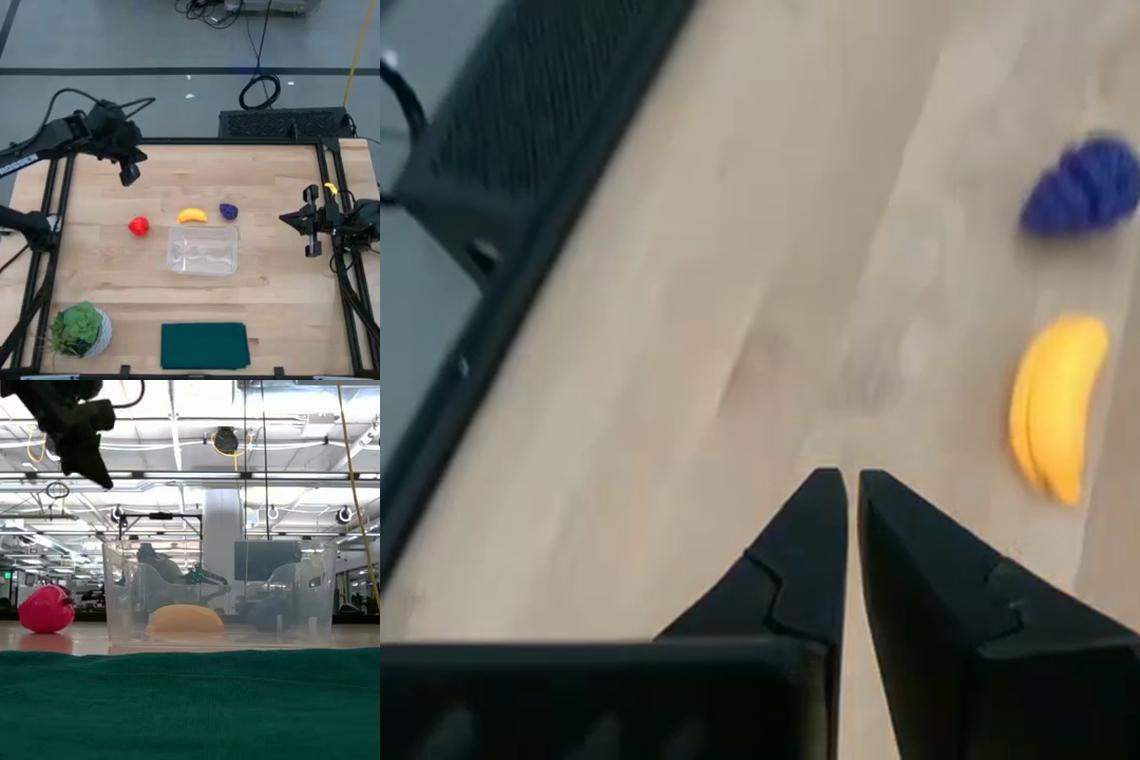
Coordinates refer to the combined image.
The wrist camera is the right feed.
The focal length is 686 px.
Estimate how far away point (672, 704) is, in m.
0.036
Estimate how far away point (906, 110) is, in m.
0.407
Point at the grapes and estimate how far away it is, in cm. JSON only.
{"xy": [1084, 188], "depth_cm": 34.5}
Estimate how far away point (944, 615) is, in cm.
6.6
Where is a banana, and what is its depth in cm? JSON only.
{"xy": [1057, 406], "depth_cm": 30.7}
